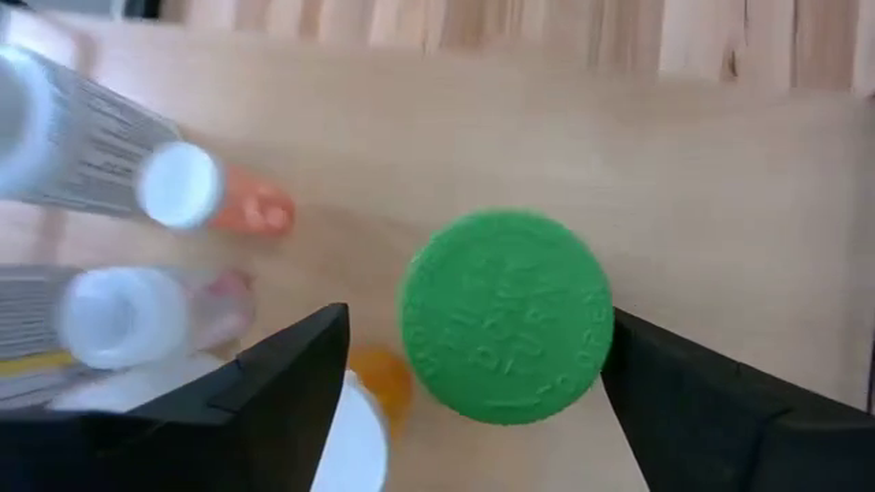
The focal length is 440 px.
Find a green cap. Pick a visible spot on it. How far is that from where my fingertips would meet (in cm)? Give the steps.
Where the fingertips would meet: at (481, 327), depth ≈ 11.0 cm
Green cap: at (506, 335), depth ≈ 7.9 cm
Forward = object depth − fingertip depth = 7.9 − 11.0 = -3.1 cm
Right of the fingertips ≈ 0.2 cm
Down from the fingertips ≈ -0.4 cm
Distance = √(forward² + right² + down²) = √((-3.1)² + 0.2² + (-0.4)²) = 3.1 cm
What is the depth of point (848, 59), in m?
0.179
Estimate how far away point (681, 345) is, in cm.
8.4
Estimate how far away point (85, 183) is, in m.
0.152
